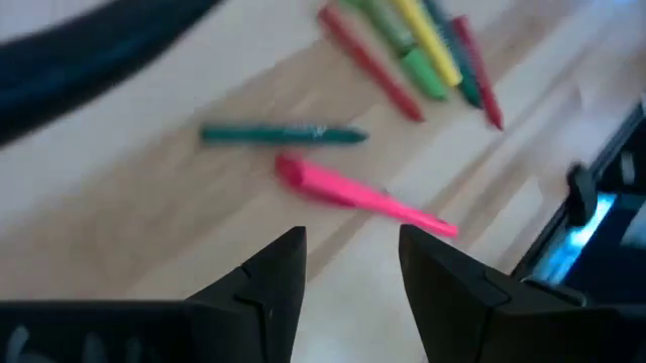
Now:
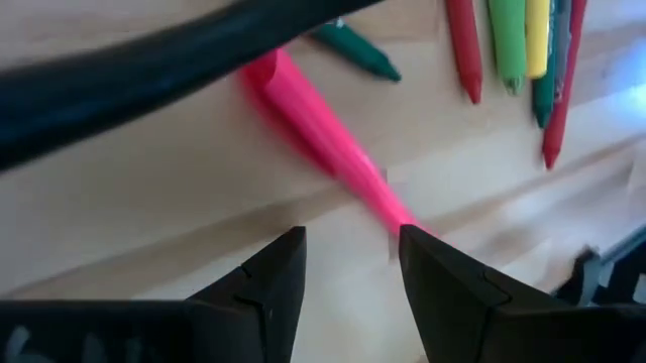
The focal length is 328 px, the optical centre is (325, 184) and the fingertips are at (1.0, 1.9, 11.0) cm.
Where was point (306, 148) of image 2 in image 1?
[334, 201]
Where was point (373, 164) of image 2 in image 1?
[377, 190]
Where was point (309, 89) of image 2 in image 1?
[320, 171]
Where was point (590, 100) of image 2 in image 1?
[508, 71]
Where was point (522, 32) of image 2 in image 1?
[431, 69]
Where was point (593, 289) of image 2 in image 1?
[592, 194]
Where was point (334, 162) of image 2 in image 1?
[354, 201]
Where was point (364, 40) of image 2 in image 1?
[336, 129]
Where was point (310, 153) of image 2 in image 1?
[337, 203]
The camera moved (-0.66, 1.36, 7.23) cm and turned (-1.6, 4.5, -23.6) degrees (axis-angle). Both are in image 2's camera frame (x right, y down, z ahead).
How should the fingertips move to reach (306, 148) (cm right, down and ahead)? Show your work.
Same point in image 1: (334, 201)
Lens distortion: small
Corrected for the turn = (334, 201) rotated by (1.6, -4.5, 23.6) degrees = (303, 189)
Parallax in y = 189 - 148 = 41 px
Pixels from centre = 189 - 184 = 5 px
Depth = (focal length × move down - pixels from centre × move ahead) / parallax = (328 × 1.36 - 5 × 7.23) / 41 = (446.08 - 36.15) / 41 = 409.93 / 41 = 10.0 cm
Right of the camera = (x - centre x) × depth / focal length = (306 - 325) × 10.0 / 328 = -0.6 cm
Down from the camera = (y - centre y) × depth / focal length = (148 - 184) × 10.0 / 328 = -1.1 cm
From the fingertips = (right, down, depth) - fingertips = (-0.6, -1.1, 10.0) - (1.0, 1.9, 11.0) = (-1.6, -3.0, -1.0) cm
Between the fingers? no
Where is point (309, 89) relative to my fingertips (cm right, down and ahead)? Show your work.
Same point in image 1: (320, 171)
Lens distortion: small
Corrected for the turn = (320, 171) rotated by (1.6, -4.5, 23.6) degrees = (302, 156)
Parallax in y = 156 - 89 = 67 px
Pixels from centre = 156 - 184 = -28 px
Depth = (focal length × move down - pixels from centre × move ahead) / parallax = (328 × 1.36 - (-28) × 7.23) / 67 = (446.08 - (-202.44)) / 67 = 648.52 / 67 = 9.7 cm
Right of the camera = (x - centre x) × depth / focal length = (309 - 325) × 9.7 / 328 = -0.5 cm
Down from the camera = (y - centre y) × depth / focal length = (89 - 184) × 9.7 / 328 = -2.8 cm
From the fingertips = (right, down, depth) - fingertips = (-0.5, -2.8, 9.7) - (1.0, 1.9, 11.0) = (-1.5, -4.7, -1.3) cm
Between the fingers? no
